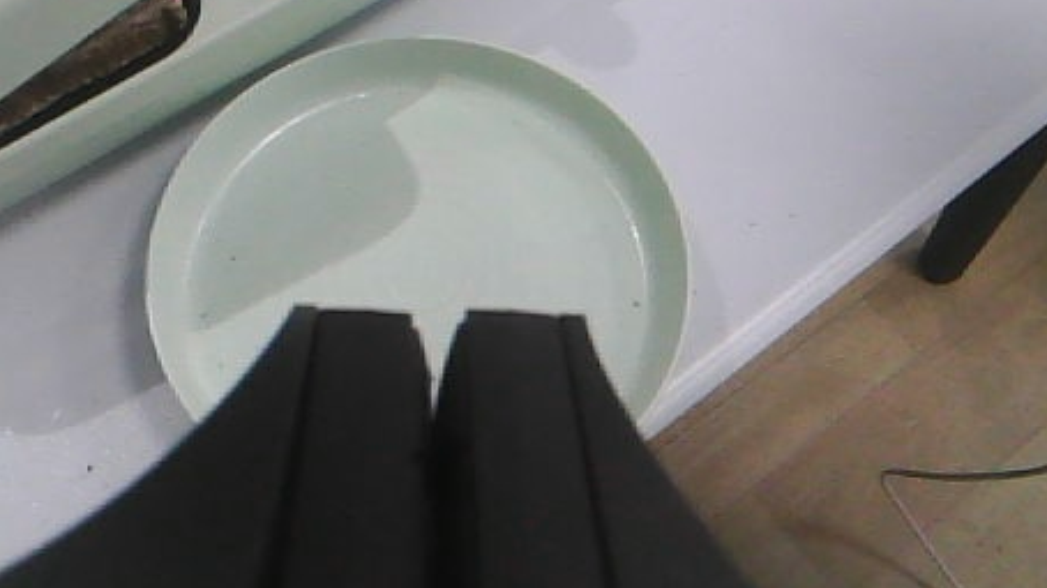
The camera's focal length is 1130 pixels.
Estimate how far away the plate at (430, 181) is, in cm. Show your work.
Physical size ≈ 18.3 cm
Edges: (152, 230), (681, 227)
Apparent size = √((681 − 152)² + (230 − 227)²) = 529 px
Distance = focal length × physical size ÷ apparent size = 1130 × 18.3 ÷ 529 = 39.1 cm
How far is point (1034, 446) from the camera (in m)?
1.187
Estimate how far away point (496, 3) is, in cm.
47.1
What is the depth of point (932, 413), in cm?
120.2
